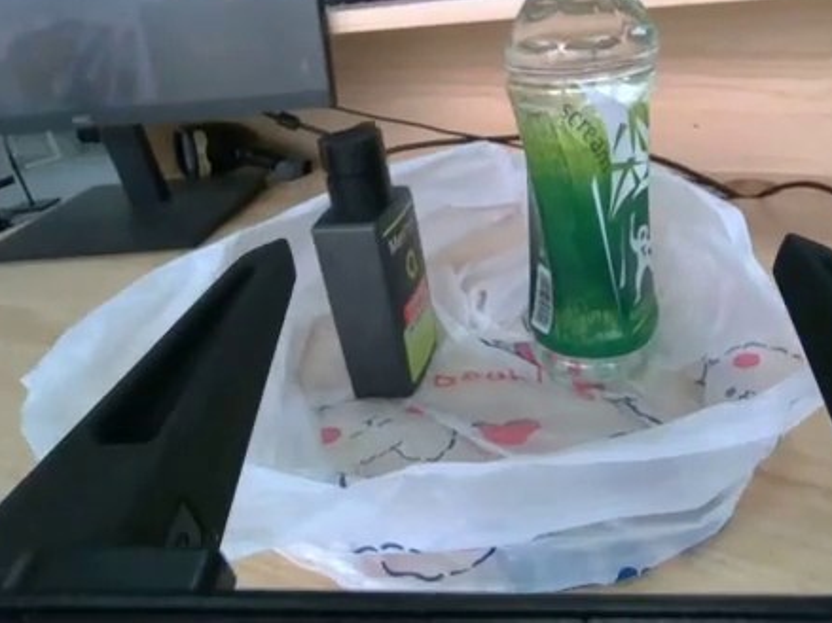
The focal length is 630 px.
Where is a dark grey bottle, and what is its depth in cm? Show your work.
Location: (372, 266)
Edges: (347, 130), (394, 396)
Size in pixels = √((394 - 347)² + (396 - 130)²) = 270 px
True size ≈ 14.1 cm
Depth = focal length · true size / size in pixels = 630 · 14.1 / 270 = 32.9 cm
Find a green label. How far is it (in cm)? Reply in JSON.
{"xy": [586, 150], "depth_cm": 27.3}
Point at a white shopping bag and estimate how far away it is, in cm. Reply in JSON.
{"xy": [116, 351], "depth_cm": 27.3}
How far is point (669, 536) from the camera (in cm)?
22.1
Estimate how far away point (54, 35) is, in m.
0.565
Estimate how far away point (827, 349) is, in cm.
10.4
